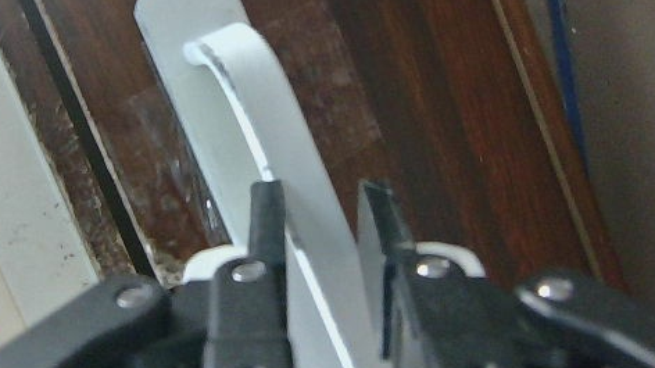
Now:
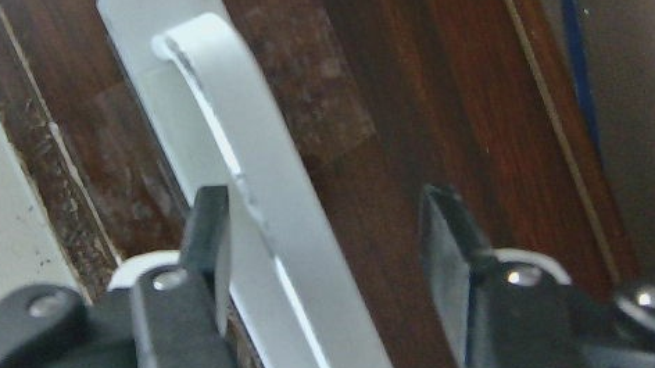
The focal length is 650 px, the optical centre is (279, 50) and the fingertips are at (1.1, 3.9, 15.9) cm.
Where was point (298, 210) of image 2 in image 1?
[319, 205]
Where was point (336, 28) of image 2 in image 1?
[347, 40]
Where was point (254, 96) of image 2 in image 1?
[281, 99]
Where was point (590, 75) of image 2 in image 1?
[577, 89]
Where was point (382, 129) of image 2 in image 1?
[386, 134]
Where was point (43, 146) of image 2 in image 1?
[71, 146]
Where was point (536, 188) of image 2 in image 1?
[526, 195]
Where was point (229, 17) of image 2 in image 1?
[253, 27]
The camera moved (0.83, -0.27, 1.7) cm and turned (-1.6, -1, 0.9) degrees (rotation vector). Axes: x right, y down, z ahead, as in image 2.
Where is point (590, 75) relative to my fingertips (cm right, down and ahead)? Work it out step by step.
In image 1: (577, 89)
Lens distortion: small
Corrected for the turn = (577, 89) rotated by (1.6, 1, -0.9) degrees = (591, 66)
Disparity in y = 66 − 75 = -9 px, too small to triangulate
Depth by eye ≈ 26.0 cm
Right of the camera = (x − centre x) × depth ÷ focal length = (590 − 279) × 26.0 ÷ 650 = 12.4 cm
Down from the camera = (y − centre y) × depth ÷ focal length = (75 − 50) × 26.0 ÷ 650 = 1.0 cm
Offset = (right, down, depth) − fingertips = (12.4, 1.0, 26.0) − (1.1, 3.9, 15.9) = (11.3, -2.9, 10.1) cm
Between the fingers? no
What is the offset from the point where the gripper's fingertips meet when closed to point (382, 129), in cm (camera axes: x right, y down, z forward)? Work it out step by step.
In image 1: (386, 134)
Lens distortion: small, but the shift is too small to rely on once the turn is undone
Depth by eye ≈ 24.6 cm
Right of the camera = (x − centre x) × depth ÷ focal length = (382 − 279) × 24.6 ÷ 650 = 3.9 cm
Down from the camera = (y − centre y) × depth ÷ focal length = (129 − 50) × 24.6 ÷ 650 = 3.0 cm
Offset = (right, down, depth) − fingertips = (3.9, 3.0, 24.6) − (1.1, 3.9, 15.9) = (2.8, -0.9, 8.7) cm
Between the fingers? no
